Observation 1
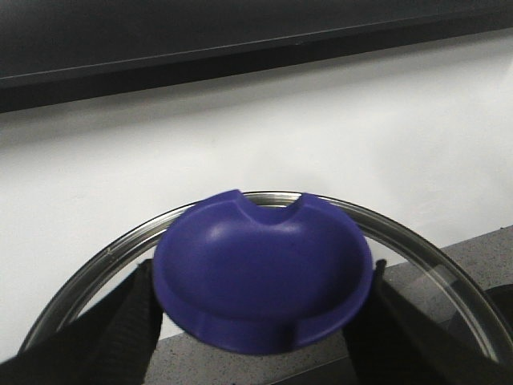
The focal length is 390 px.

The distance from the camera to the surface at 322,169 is 0.434 meters.
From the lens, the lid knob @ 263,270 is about 0.105 meters away.
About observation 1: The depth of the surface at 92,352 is 0.068 meters.
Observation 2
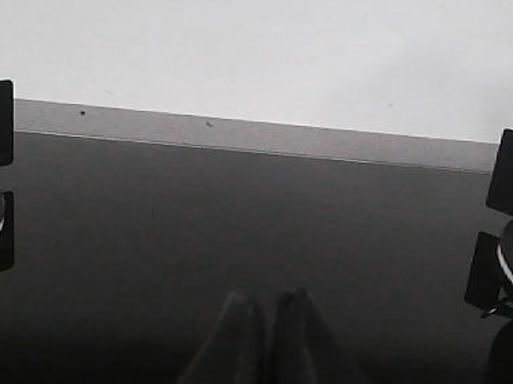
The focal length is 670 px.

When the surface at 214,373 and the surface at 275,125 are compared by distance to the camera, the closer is the surface at 214,373.
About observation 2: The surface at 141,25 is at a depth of 0.541 meters.
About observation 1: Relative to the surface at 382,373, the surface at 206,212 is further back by 0.025 meters.
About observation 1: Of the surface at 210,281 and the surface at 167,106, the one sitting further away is the surface at 167,106.
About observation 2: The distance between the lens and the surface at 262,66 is 0.560 meters.
